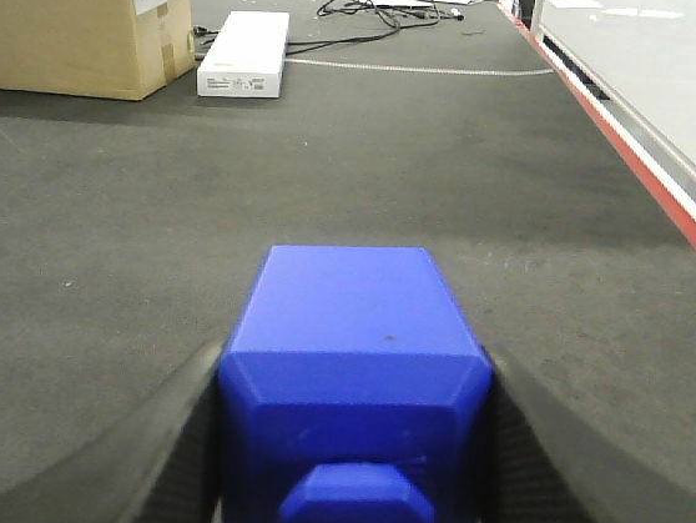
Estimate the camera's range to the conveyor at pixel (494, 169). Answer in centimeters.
82.8 centimeters
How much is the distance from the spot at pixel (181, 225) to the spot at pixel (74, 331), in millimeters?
189 millimeters
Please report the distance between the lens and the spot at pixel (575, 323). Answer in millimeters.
532 millimeters
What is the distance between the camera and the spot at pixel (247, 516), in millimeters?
103 millimeters
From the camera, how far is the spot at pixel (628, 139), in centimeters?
94.7 centimeters
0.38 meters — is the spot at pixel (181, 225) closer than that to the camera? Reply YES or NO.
NO
